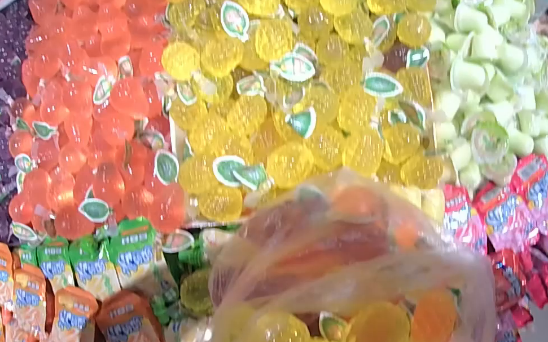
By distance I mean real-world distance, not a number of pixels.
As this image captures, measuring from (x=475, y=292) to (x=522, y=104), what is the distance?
1.030ft

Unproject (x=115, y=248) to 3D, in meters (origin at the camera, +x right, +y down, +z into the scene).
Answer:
(-0.198, 0.087, 0.388)

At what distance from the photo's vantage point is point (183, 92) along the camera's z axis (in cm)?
40.2

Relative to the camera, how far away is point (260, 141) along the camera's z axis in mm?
408

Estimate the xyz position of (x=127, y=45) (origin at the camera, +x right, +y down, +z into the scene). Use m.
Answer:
(-0.202, -0.171, 0.419)

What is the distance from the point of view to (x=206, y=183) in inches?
15.11

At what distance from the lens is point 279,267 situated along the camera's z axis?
0.915ft

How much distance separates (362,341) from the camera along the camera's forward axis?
228 millimetres

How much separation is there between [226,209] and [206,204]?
24 mm

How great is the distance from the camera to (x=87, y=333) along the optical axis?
36.3 centimetres

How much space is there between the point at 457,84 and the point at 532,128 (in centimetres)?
13.5

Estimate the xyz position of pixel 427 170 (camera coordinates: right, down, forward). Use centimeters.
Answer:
(16.7, -0.3, 35.5)

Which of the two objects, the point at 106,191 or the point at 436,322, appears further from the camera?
the point at 106,191

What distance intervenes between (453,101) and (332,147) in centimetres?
17.0

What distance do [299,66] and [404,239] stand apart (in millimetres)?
221

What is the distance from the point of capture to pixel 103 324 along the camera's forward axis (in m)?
0.368

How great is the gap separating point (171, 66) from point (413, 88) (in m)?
0.280

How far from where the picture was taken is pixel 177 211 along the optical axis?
1.233 ft

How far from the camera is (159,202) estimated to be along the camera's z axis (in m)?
0.370
